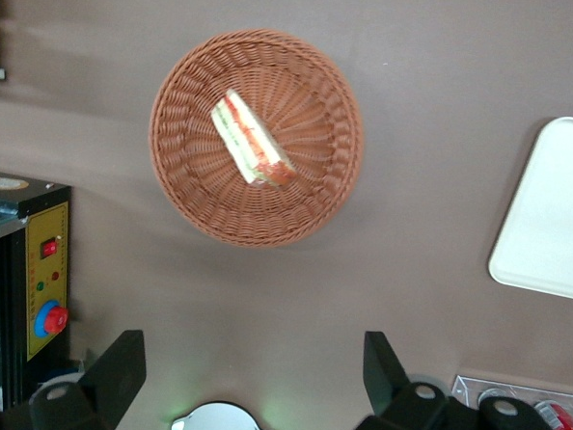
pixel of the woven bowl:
(313, 111)
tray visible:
YES
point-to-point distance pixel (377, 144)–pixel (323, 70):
14 cm
